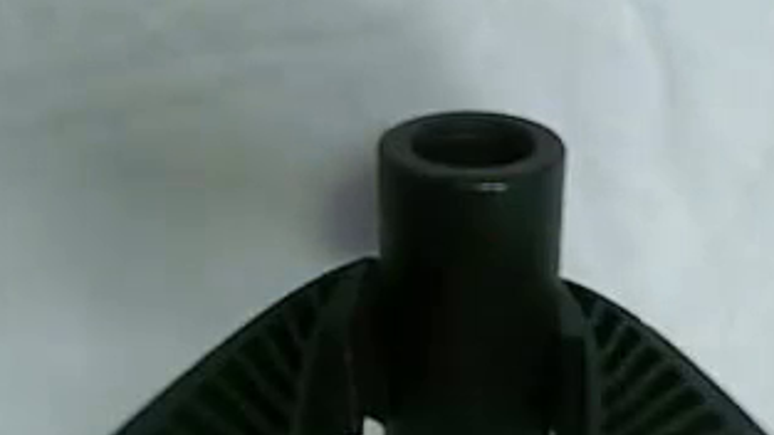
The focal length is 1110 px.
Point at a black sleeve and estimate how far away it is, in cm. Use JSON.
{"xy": [471, 273], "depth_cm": 11.5}
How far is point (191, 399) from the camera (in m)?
0.10
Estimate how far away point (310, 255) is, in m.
0.14
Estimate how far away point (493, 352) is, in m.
0.12
